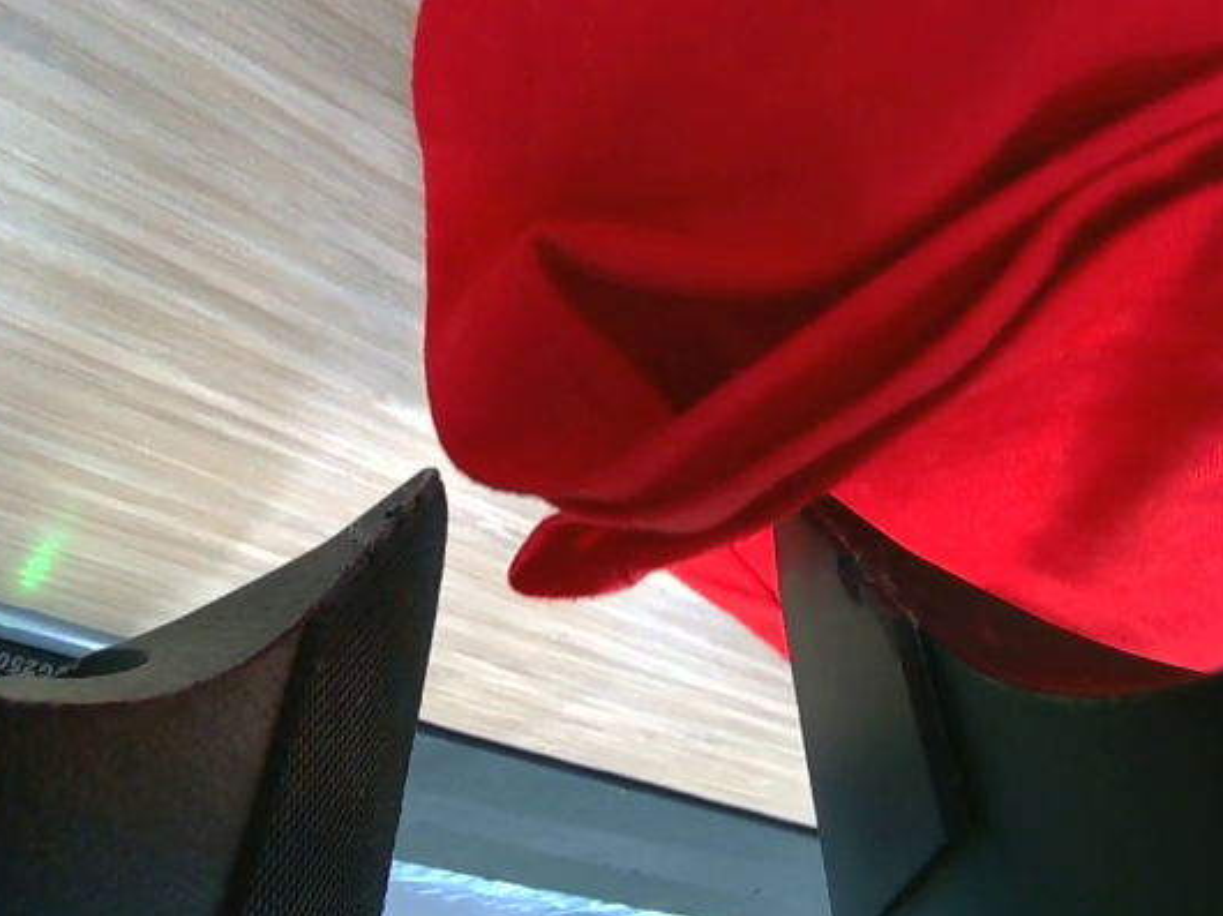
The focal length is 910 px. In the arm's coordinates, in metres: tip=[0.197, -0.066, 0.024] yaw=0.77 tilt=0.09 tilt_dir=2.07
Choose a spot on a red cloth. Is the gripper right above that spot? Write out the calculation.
Red cloth: pixel (924, 188)
Spot straight below the gripper: (616, 501)
Error right in the picture ≈ 0.039 m
Error up in the picture ≈ 0.057 m
Picture right, in the arm's axes = (cos(yaw), sin(yaw)) = (cos(0.77), sin(0.77)) = (0.718, 0.696)
Picture up, in the arm's axes = (-sin(yaw), cos(yaw)) = (-0.696, 0.718)
Move = error right × picture right + error up × picture up = 0.039 × (0.718, 0.696) + 0.057 × (-0.696, 0.718) = (-0.012, 0.068) m
Goal = tip + move = (0.197, -0.066) + (-0.012, 0.068) = (0.185, 0.002) m
Length of the move = √((-0.012)² + 0.068²) = 0.069 m
Lined up (within 0.02 m)? 0.069 ≥ 0.02, so no
